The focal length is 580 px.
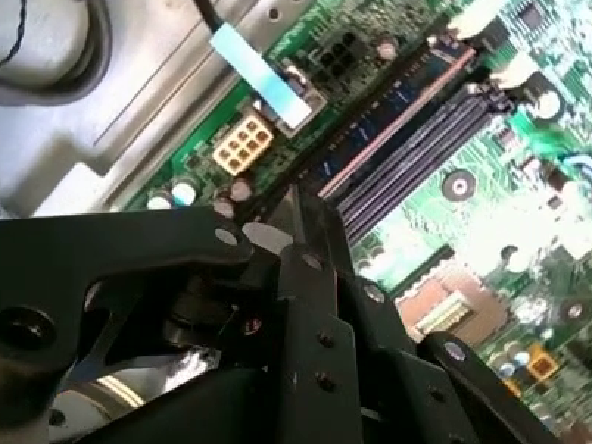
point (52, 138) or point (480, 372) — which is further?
point (52, 138)

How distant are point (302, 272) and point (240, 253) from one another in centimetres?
1.3

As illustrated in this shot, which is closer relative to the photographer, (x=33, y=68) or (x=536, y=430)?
(x=536, y=430)

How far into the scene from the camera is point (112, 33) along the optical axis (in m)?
0.189

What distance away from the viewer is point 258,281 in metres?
0.114

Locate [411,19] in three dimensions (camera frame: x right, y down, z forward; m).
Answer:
(0.036, -0.063, 0.185)

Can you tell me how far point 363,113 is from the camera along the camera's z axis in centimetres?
18.4

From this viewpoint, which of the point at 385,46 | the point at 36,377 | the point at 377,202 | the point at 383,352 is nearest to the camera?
the point at 36,377

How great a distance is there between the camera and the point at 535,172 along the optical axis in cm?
20.8

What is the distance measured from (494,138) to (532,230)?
0.131 feet

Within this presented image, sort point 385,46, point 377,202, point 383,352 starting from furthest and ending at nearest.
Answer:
point 377,202 > point 385,46 > point 383,352

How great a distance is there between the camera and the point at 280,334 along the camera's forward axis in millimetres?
90

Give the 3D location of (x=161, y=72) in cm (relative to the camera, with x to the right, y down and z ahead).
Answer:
(-4.6, -5.1, 19.8)

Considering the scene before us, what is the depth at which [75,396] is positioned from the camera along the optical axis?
0.786 ft

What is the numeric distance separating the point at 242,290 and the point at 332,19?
108 mm

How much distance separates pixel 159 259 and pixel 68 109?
0.127m

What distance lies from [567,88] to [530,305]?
84mm

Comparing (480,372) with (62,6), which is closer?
(480,372)

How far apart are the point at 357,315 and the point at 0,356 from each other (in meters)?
0.069

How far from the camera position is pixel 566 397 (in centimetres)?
24.8

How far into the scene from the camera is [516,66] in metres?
0.178

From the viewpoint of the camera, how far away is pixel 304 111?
0.173 metres

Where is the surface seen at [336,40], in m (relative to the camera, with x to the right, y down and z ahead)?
(0.013, -0.057, 0.185)
